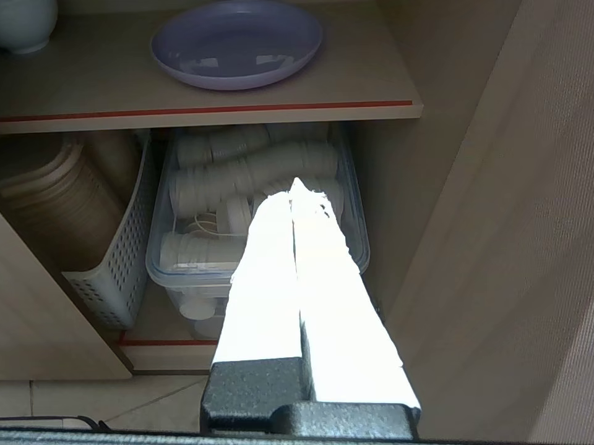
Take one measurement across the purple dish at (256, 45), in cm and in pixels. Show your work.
Physical size ~ 19.9 cm
Opposite edges: (151, 45), (320, 45)
Size in pixels = 320 - 151 = 169 px
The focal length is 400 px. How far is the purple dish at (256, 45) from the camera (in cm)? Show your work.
Depth = focal length * physical size / size in pixels = 400 * 19.9 / 169 = 47.1 cm
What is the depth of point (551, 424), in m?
0.246
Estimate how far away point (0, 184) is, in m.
0.485
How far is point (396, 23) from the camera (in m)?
0.453
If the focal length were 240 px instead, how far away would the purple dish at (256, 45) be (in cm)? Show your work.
Depth = focal length * physical size / size in pixels = 240 * 19.9 / 169 = 28.3 cm
